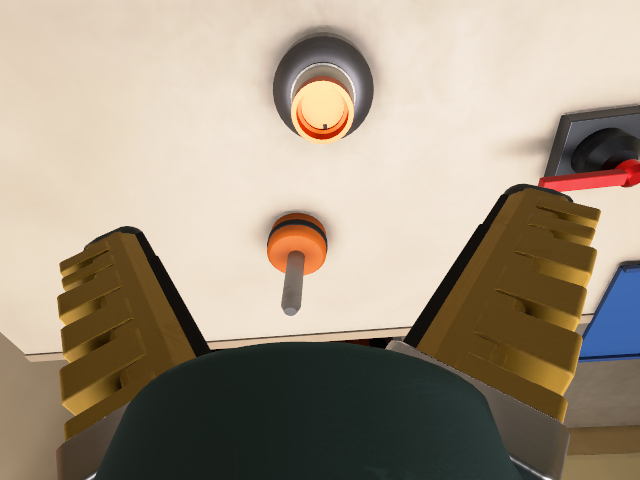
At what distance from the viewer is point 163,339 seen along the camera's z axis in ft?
0.238

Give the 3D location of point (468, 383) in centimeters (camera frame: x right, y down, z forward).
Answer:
(2.2, 2.1, 5.1)

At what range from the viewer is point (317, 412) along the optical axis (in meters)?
0.038

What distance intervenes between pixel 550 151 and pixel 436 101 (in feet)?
0.587

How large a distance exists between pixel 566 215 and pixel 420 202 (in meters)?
0.444

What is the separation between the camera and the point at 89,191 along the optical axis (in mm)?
518

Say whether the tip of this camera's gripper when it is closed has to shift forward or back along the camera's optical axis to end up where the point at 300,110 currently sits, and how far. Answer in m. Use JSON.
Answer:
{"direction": "forward", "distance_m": 0.237}

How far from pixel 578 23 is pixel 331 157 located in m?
0.310

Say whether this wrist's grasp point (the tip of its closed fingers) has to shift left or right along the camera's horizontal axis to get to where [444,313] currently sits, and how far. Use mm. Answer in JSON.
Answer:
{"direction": "right", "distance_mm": 25}

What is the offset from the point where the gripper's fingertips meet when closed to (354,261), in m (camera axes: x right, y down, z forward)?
(0.060, 0.036, 0.476)

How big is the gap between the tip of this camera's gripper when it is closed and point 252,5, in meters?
0.365

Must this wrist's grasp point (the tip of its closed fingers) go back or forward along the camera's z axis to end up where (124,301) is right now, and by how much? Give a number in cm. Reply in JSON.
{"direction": "back", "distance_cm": 3.6}

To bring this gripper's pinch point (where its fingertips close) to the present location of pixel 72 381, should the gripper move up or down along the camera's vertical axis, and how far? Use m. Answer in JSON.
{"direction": "down", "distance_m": 0.026}

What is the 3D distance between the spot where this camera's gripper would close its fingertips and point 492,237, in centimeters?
5.4

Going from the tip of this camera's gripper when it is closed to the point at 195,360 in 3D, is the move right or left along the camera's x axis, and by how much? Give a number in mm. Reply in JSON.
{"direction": "left", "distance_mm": 17}

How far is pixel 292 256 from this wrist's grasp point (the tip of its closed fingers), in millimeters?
386

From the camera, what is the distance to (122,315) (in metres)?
0.079

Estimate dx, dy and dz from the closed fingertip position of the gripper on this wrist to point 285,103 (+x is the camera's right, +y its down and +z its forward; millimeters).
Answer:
(-39, -157, 276)

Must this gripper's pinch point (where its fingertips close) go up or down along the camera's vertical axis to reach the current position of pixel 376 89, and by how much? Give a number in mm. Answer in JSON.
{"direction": "up", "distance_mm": 185}

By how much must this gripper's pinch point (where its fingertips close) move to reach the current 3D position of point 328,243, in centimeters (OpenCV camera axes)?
(1.4, 0.5, 45.3)
